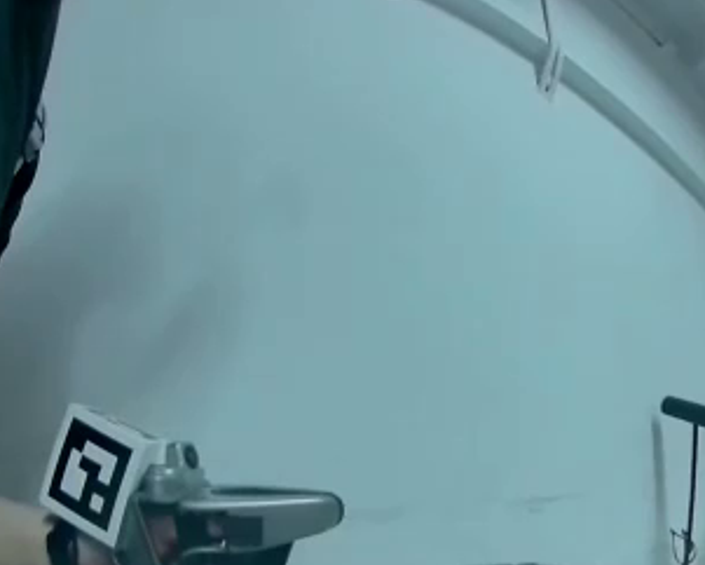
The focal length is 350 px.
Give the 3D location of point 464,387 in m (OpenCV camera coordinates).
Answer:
(0.154, 0.147, 0.475)

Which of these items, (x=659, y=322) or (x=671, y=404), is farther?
(x=659, y=322)

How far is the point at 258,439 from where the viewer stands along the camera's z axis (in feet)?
1.311

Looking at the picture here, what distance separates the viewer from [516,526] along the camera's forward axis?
39.4cm

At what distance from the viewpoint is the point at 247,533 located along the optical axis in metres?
0.214

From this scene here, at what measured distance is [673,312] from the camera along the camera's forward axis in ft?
2.288

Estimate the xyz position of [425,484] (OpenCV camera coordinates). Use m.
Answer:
(0.078, 0.256, 0.405)

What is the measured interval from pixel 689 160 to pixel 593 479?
1312 millimetres

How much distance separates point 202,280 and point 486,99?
2.225ft

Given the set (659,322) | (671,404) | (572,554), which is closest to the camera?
(572,554)

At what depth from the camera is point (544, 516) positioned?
40.6cm

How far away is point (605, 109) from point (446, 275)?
0.922 meters

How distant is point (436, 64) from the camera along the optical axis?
30.13 inches

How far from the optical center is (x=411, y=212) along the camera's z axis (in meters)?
0.580

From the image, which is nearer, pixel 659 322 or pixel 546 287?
pixel 546 287

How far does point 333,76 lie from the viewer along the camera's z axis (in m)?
0.662

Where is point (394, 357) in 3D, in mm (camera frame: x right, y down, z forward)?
(53, 98, 474)

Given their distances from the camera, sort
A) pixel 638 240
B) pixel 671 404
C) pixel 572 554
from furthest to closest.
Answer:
pixel 638 240 → pixel 671 404 → pixel 572 554

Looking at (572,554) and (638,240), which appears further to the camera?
(638,240)

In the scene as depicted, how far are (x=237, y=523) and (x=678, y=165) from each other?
1576 millimetres

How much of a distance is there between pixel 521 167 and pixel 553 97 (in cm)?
38.4

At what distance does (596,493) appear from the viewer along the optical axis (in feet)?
1.435

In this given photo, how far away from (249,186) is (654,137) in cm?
124.2
